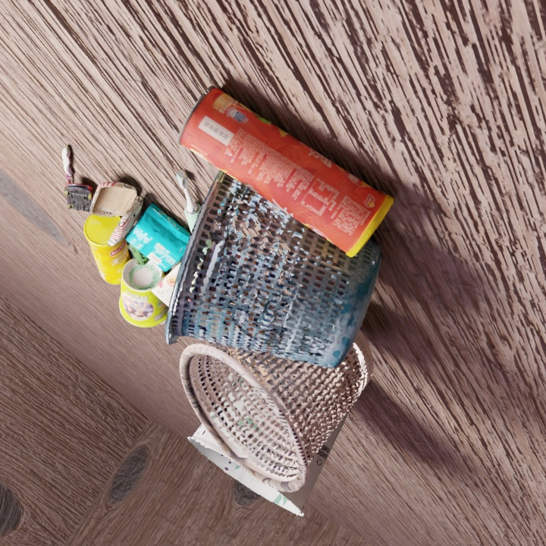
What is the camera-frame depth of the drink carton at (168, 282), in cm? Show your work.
Edge pixels: (181, 264), (153, 293)
Actual size across the line of sight ≈ 6.8 cm
Size in pixels = sqrt((181 - 153)^2 + (293 - 264)^2) = 40 px
Focal length ≈ 700 px
Depth = focal length * actual size / size in pixels = 700 * 6.8 / 40 = 119.0 cm
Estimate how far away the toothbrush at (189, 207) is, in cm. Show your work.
Edge pixels: (179, 170), (194, 228)
Actual size across the line of sight ≈ 8.7 cm
Size in pixels = sqrt((194 - 179)^2 + (228 - 170)^2) = 60 px
Depth = focal length * actual size / size in pixels = 700 * 8.7 / 60 = 101.5 cm
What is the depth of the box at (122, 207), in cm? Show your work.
Edge pixels: (114, 182), (114, 246)
Actual size across the line of sight ≈ 10.3 cm
Size in pixels = 246 - 182 = 64 px
Depth = focal length * actual size / size in pixels = 700 * 10.3 / 64 = 112.7 cm
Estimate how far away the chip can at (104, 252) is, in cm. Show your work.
Edge pixels: (99, 215), (118, 285)
Actual size across the line of sight ≈ 13.8 cm
Size in pixels = sqrt((118 - 99)^2 + (285 - 215)^2) = 73 px
Depth = focal length * actual size / size in pixels = 700 * 13.8 / 73 = 132.3 cm
